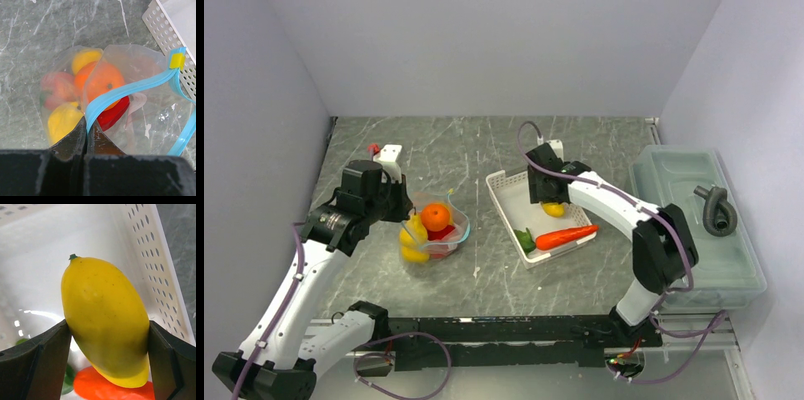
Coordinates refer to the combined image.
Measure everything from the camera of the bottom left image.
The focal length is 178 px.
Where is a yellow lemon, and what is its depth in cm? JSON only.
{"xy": [106, 318], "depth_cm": 11.0}
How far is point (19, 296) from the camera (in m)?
0.224
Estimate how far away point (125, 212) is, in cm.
20.3
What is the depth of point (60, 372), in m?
0.115
